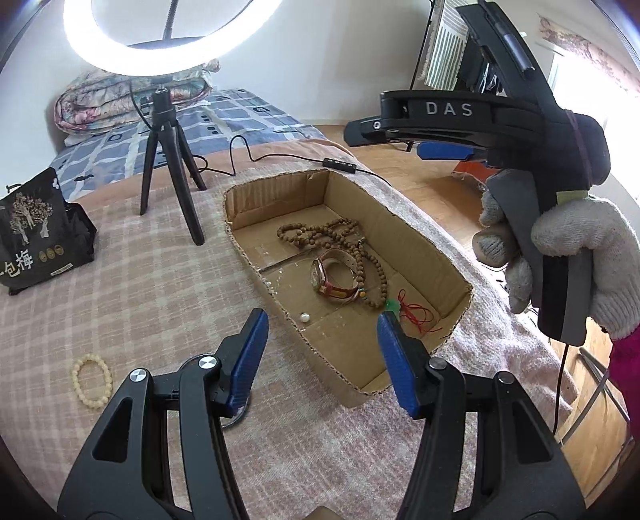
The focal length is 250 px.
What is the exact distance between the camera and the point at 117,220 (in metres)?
0.291

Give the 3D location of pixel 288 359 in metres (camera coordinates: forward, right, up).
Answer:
(0.209, -0.030, -0.098)

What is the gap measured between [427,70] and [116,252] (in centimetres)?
200.2

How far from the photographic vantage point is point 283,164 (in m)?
0.464

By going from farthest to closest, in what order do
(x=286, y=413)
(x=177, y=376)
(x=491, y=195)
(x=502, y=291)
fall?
(x=502, y=291)
(x=286, y=413)
(x=491, y=195)
(x=177, y=376)

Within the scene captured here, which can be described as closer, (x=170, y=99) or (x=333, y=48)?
(x=170, y=99)

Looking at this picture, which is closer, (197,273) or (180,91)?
(197,273)

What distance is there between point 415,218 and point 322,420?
1.122 feet

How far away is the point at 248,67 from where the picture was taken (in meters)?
1.166

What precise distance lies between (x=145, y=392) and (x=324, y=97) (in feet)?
6.427

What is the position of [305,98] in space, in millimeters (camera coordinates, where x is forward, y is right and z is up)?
(1533, -110, 1114)

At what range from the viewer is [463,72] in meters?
1.406

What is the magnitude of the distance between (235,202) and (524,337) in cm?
44.1

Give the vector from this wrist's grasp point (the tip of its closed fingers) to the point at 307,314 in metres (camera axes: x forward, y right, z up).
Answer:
(0.111, -0.013, -0.027)

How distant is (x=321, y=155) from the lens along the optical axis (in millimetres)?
528

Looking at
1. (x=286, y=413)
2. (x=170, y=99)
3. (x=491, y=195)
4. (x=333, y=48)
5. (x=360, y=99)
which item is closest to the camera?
(x=491, y=195)

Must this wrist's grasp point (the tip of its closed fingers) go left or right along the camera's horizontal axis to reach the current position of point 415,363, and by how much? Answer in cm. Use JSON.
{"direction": "right", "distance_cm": 3.3}

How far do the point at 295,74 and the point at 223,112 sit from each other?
2.977ft

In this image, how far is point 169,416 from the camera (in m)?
0.146

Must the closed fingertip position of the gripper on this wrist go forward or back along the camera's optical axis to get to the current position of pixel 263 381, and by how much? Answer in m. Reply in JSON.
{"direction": "forward", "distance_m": 0.060}

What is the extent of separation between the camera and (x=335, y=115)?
1760 millimetres

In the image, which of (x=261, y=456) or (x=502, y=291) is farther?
(x=502, y=291)

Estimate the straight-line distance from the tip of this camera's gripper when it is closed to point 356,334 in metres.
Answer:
0.116

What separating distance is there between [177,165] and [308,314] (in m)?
0.234

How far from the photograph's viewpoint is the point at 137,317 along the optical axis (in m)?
0.202

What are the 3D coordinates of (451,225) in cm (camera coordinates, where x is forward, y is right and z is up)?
(104.1, 61.2, 12.7)

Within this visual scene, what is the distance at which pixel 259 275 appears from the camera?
0.630 feet
